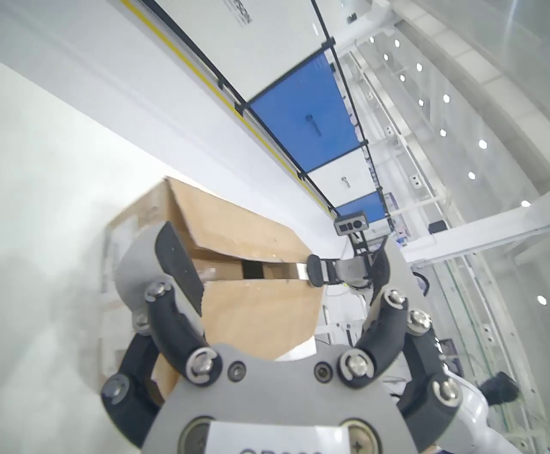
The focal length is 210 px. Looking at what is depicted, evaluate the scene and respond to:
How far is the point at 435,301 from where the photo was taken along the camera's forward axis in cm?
597.3

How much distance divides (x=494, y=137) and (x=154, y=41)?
227.42 inches

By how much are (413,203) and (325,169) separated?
375.1 cm

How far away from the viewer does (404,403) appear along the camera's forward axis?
0.208 ft

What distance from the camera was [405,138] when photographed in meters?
5.683

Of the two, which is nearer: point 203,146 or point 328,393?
point 328,393

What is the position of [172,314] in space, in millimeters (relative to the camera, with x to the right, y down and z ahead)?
(-37, 31, 70)

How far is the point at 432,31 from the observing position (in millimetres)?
4022

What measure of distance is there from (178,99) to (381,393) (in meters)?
2.021

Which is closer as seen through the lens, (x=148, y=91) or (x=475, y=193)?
(x=148, y=91)

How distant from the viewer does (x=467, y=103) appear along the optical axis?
4.000m

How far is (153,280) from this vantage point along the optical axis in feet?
0.271

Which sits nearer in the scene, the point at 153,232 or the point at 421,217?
the point at 153,232

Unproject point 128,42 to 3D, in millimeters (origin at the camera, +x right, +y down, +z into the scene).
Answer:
(-1043, -1278, 1297)

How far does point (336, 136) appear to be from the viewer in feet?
9.535

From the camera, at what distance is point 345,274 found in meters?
0.374

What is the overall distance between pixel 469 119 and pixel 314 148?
3.940m
